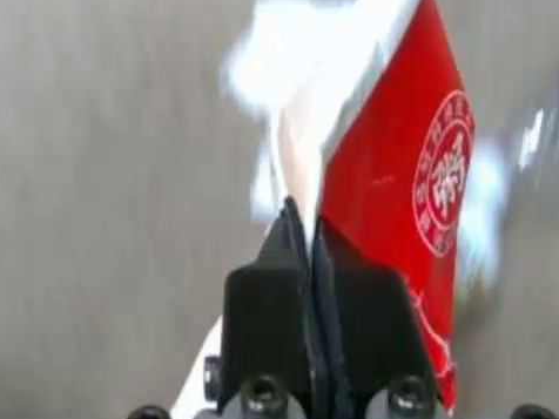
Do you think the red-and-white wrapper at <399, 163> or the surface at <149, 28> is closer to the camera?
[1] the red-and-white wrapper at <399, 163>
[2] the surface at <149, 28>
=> [1] the red-and-white wrapper at <399, 163>
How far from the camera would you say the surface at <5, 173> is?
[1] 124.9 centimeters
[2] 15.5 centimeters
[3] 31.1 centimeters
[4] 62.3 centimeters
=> [3] 31.1 centimeters
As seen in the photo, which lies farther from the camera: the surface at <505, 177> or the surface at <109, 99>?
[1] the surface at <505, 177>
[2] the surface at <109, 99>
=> [2] the surface at <109, 99>
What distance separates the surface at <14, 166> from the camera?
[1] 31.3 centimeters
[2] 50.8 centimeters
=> [1] 31.3 centimeters
